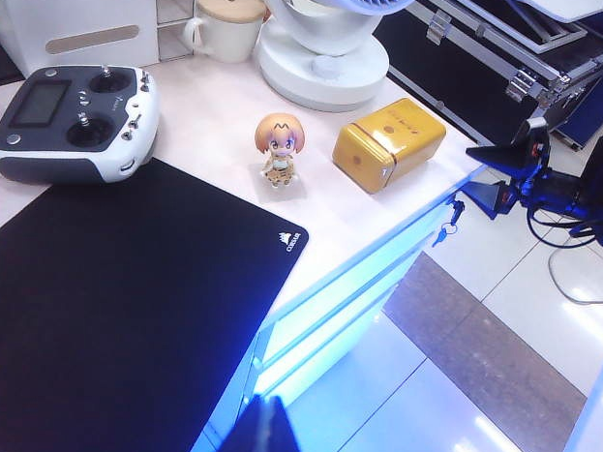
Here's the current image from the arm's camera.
Say whether the point at (x=524, y=167) sits closer to the lens than the point at (x=307, y=436) does.
Yes
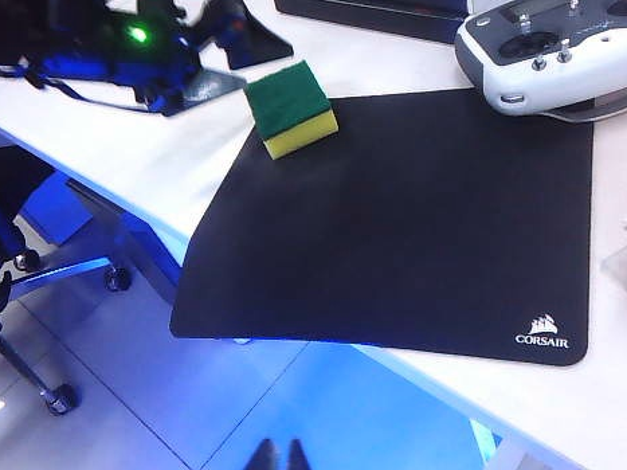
Say whether the point at (x=521, y=321) sits closer to the lens than the point at (x=93, y=230) does.
Yes
